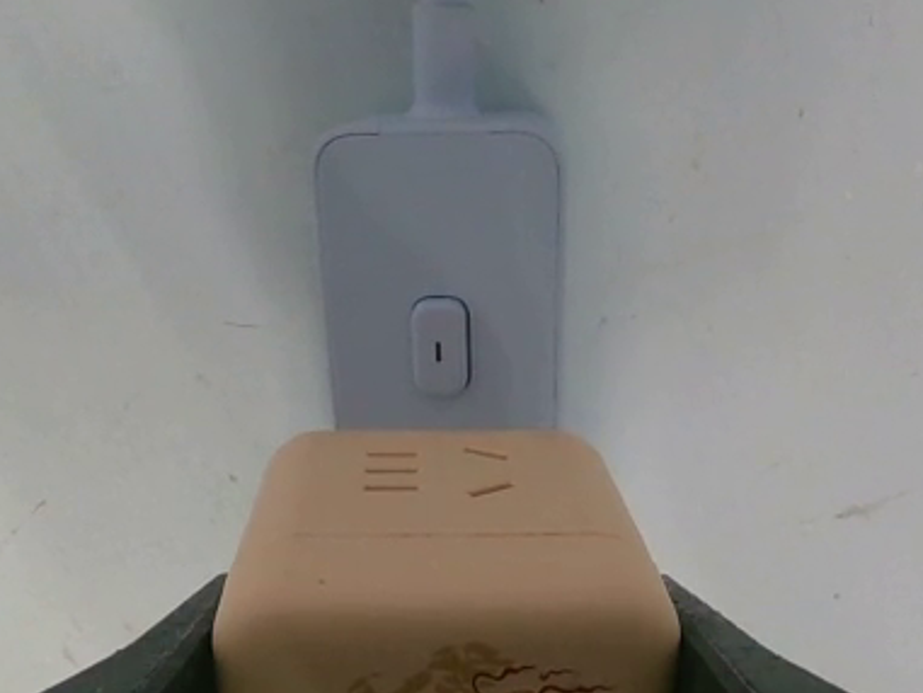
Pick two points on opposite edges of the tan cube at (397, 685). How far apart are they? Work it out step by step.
Physical size: about 5.4 cm
Opposite edges: (219, 685), (669, 685)
Size in the image = 669 - 219 = 450 px
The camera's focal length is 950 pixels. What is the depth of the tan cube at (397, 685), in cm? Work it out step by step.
Distance = focal length * physical size / size in the image = 950 * 5.4 / 450 = 11.4 cm
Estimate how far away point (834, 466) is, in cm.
20.5
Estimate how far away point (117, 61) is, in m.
0.181
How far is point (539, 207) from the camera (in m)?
0.184
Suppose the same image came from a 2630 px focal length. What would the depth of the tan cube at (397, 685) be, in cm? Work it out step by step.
Distance = focal length * physical size / size in the image = 2630 * 5.4 / 450 = 31.6 cm
